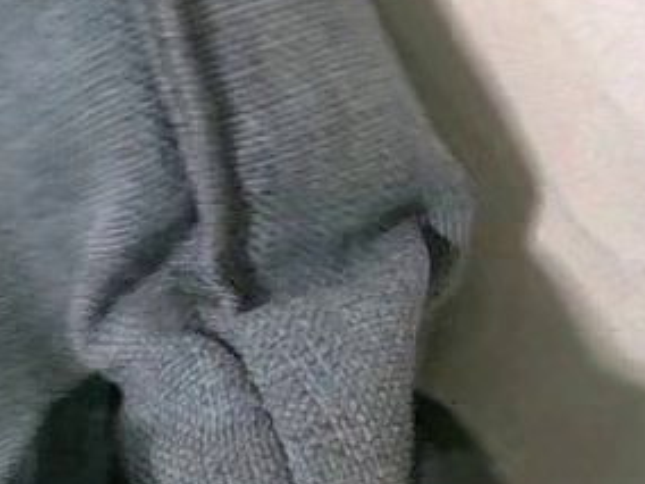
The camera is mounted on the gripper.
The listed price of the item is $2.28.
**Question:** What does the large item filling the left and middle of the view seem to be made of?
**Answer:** It seems to be made of a knitted or woven textile.

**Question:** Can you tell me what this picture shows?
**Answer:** It shows a close-up of a bunched and folded grey cloth item against a pale beige background, with dark shapes at the bottom edge.

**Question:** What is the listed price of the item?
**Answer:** The listed price is $2.28.

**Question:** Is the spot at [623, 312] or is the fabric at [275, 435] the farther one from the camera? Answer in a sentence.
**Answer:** My answer is the spot at [623, 312].

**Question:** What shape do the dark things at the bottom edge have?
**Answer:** They have rounded tops.

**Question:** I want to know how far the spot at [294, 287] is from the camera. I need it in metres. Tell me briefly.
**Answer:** Maybe 0.095 m.

